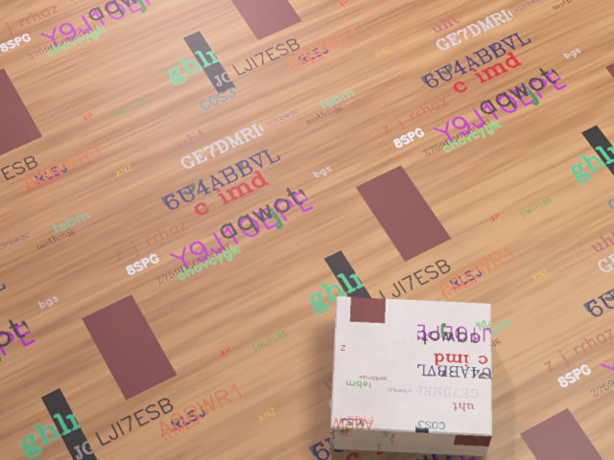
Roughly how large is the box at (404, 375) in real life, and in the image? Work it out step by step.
Physical size ≈ 7.9 cm
Edges: (333, 372), (490, 380)
Size in the image = √((490 − 333)² + (380 − 372)²) = 157 px
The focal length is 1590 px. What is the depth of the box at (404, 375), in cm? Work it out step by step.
Depth = focal length × physical size / size in the image = 1590 × 7.9 / 157 = 80.0 cm
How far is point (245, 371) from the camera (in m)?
0.833
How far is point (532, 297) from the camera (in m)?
0.856
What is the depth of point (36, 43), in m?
0.934
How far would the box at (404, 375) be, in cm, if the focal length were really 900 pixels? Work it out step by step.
Depth = focal length × physical size / size in the image = 900 × 7.9 / 157 = 45.3 cm
